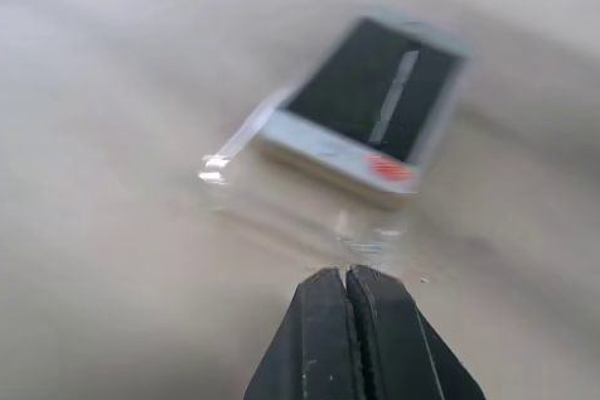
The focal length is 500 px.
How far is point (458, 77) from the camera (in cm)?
20.3
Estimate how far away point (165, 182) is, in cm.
12.9
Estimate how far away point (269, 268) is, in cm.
12.0
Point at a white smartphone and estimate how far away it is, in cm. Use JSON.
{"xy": [366, 120], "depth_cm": 16.3}
